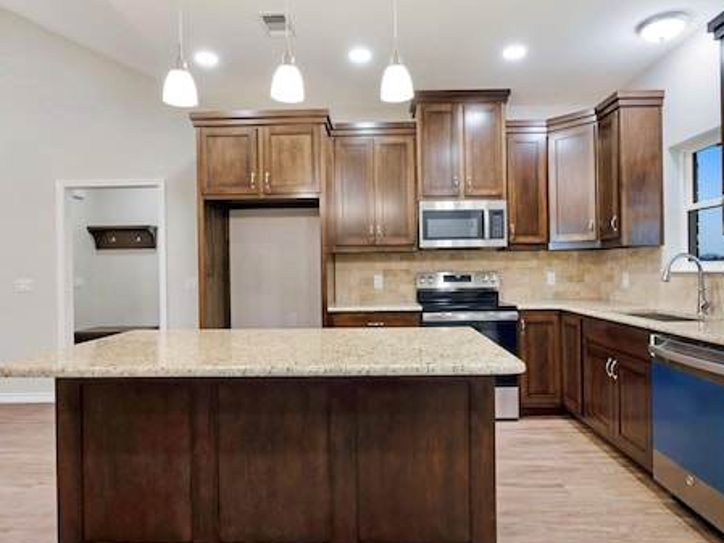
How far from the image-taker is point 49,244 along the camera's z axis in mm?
4593

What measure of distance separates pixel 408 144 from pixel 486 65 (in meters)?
0.83

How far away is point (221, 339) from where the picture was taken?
2127mm

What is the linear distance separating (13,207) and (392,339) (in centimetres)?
442

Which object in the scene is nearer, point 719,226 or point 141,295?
point 719,226

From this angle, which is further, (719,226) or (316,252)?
(316,252)

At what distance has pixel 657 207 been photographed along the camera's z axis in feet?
10.9

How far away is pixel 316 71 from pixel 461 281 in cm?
213

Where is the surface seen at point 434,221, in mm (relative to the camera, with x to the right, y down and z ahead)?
(600, -413, 3872)

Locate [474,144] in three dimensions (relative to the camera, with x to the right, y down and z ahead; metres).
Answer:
(0.93, -1.05, 3.84)

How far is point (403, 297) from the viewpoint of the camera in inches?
168

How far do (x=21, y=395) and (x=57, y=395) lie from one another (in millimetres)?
3443

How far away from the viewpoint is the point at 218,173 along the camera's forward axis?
12.2 feet

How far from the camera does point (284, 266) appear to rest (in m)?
4.35

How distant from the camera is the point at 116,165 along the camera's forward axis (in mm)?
4502

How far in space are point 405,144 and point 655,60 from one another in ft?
6.41

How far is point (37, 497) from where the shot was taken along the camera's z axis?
2.65 metres

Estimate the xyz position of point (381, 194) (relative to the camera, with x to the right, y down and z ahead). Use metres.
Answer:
(0.17, -0.65, 3.94)

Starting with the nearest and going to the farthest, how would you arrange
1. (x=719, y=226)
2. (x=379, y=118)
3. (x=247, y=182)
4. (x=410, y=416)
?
(x=410, y=416), (x=719, y=226), (x=247, y=182), (x=379, y=118)

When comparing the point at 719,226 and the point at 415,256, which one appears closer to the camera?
the point at 719,226

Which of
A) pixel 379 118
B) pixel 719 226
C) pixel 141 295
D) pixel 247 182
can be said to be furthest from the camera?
pixel 141 295

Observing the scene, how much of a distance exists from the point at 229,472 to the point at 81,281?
17.0 ft

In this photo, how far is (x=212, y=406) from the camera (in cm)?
182
